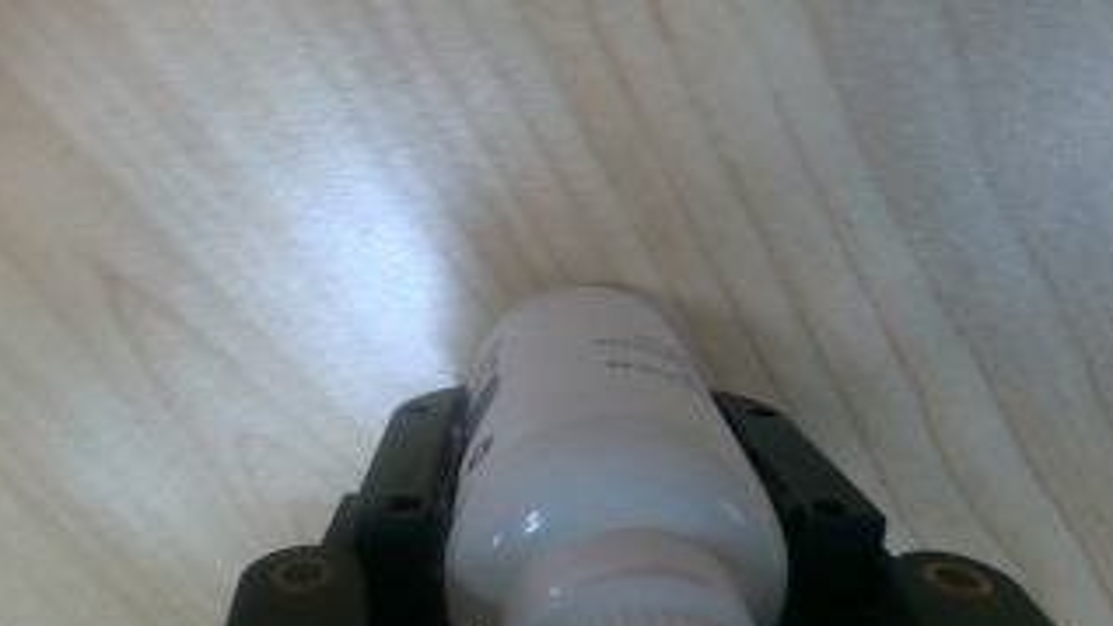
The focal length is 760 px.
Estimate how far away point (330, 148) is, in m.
0.11
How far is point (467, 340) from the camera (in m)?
0.12
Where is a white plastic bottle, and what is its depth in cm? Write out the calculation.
Location: (617, 547)
Endpoints: (449, 563), (785, 563)
Size in the image = 785 − 449 = 336 px
Physical size ≈ 3.1 cm
Depth = focal length × physical size ÷ size in the image = 760 × 3.1 ÷ 336 = 7.0 cm
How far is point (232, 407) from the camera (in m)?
0.12
